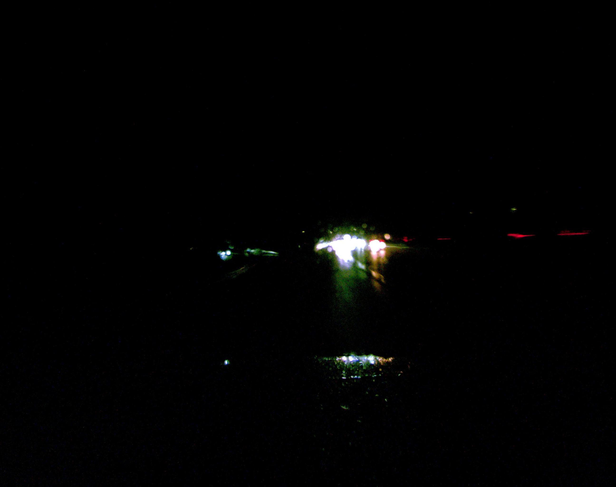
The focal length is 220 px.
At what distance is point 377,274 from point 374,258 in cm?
1010

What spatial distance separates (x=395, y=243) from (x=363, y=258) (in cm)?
3032

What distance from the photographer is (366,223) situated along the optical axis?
2.95m

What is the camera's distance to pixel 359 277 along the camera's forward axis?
33.1 ft

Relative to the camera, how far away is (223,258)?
3823cm

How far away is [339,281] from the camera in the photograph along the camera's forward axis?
9.24 metres

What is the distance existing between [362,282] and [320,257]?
50.6ft

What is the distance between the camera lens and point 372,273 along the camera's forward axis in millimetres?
10981

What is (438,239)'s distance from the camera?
31.2 meters

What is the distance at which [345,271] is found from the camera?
40.4ft

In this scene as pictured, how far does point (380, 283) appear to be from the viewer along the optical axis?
840cm

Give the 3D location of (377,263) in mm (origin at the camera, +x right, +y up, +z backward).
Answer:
(4854, -1258, -15364)

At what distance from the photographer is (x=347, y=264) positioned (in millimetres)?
15894

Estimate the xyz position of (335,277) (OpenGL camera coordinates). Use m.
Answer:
(1.27, -1.51, -10.46)

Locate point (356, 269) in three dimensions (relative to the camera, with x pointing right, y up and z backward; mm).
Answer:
(2848, -1402, -12992)

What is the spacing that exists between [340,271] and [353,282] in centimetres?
337

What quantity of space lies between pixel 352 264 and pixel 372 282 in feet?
20.6
